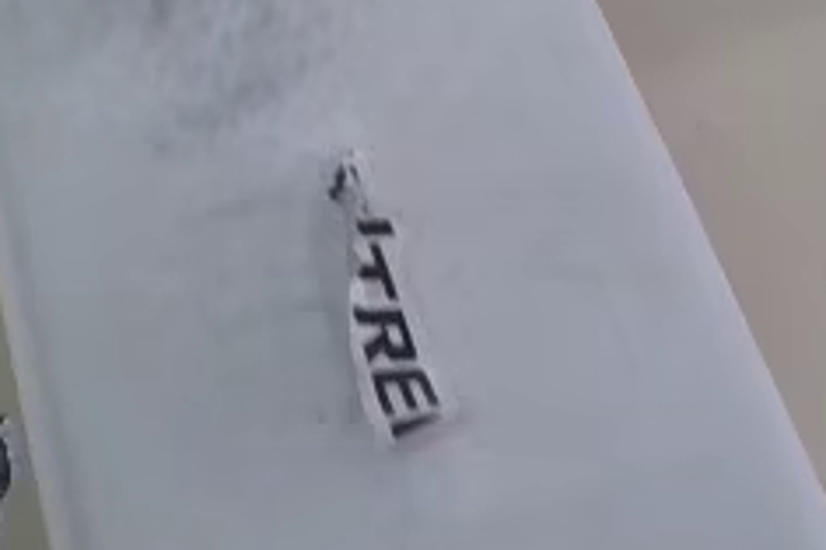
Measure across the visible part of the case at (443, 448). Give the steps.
Real size ≈ 9.7 cm
Opposite edges: (51, 536), (769, 377)
Apparent size = √((769 − 51)² + (536 − 377)²) = 735 px
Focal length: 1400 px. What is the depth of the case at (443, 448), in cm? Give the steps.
Depth = focal length × real size ÷ apparent size = 1400 × 9.7 ÷ 735 = 18.5 cm
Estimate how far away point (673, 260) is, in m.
0.195
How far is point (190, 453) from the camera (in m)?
0.184
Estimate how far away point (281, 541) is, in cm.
17.8
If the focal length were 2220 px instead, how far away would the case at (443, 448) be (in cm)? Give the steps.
Depth = focal length × real size ÷ apparent size = 2220 × 9.7 ÷ 735 = 29.3 cm
